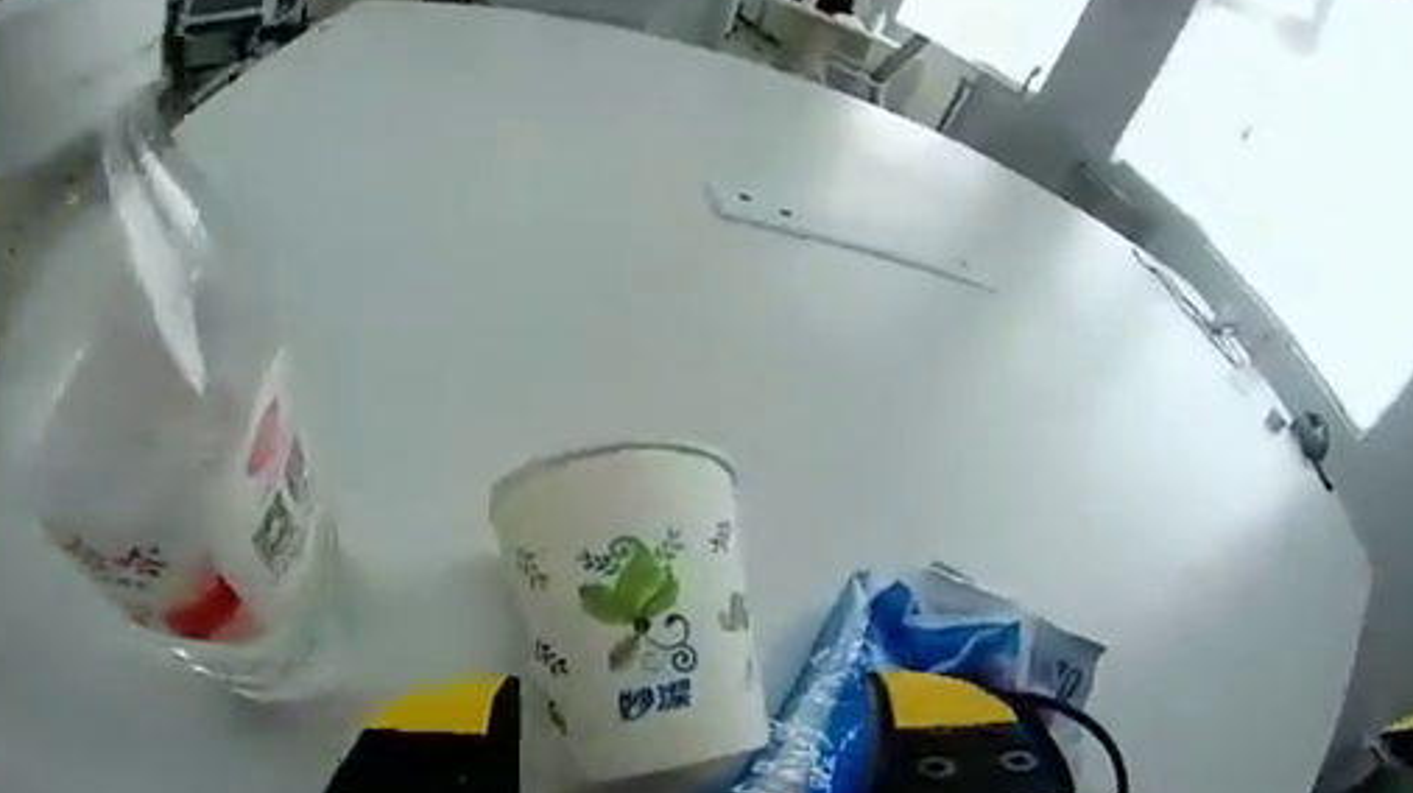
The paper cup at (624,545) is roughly 5 cm across.
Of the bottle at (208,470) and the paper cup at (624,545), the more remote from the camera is the paper cup.
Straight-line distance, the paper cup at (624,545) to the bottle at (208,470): 9 cm.
